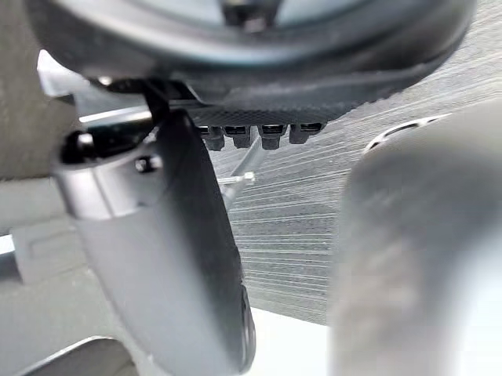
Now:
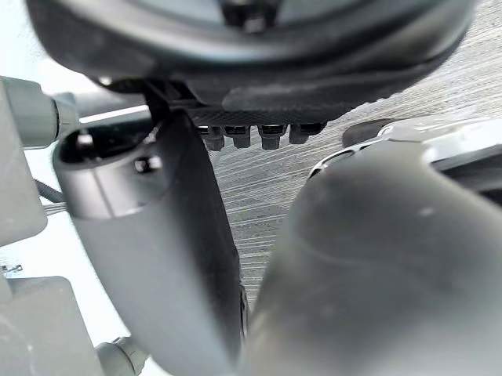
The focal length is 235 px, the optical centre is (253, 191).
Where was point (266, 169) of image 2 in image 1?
[313, 166]
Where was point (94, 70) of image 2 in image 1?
on the gripper
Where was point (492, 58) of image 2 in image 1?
out of view
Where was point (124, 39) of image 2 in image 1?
on the gripper
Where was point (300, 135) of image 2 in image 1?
on the gripper
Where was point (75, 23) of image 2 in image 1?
on the gripper
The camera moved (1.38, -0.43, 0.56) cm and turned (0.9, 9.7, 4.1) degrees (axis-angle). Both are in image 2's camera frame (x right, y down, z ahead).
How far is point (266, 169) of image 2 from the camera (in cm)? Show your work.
Match in image 1: (313, 166)
Lens distortion: small
Corrected for the turn = (313, 166) rotated by (-0.9, -9.7, -4.1) degrees = (270, 168)
Shift in x = 270 - 266 = 4 px, too small to triangulate
Depth ~ 68.7 cm
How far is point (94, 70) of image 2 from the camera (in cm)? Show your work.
Match in image 1: it moves with the camera, so can't triangulate
Depth ~ 4.8 cm
